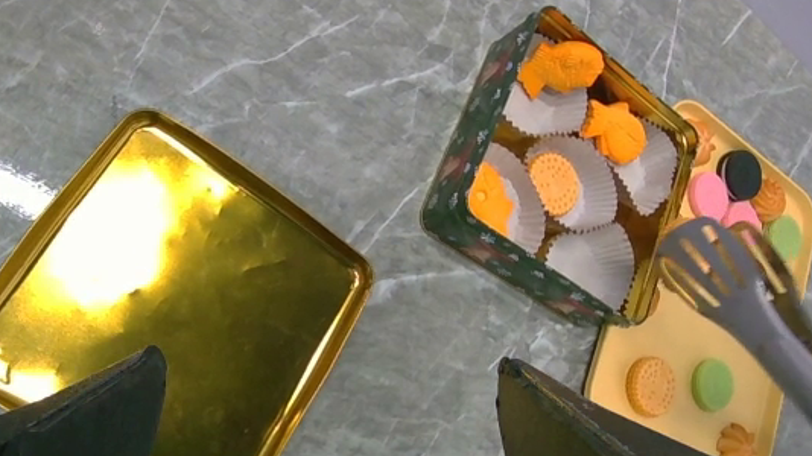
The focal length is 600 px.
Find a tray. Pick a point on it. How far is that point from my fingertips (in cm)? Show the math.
Where the fingertips would meet: pixel (328, 368), depth ≈ 14.9 cm
Tray: pixel (166, 247), depth ≈ 34.0 cm
Forward = object depth − fingertip depth = 34.0 − 14.9 = 19.1 cm
Right of the fingertips ≈ -10.0 cm
Down from the fingertips ≈ -4.6 cm
Straight-line distance = √(forward² + right² + down²) = √(19.1² + (-10.0)² + (-4.6)²) = 22.0 cm
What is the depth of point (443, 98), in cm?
42.5
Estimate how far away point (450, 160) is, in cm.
40.5
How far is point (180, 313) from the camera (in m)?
0.341
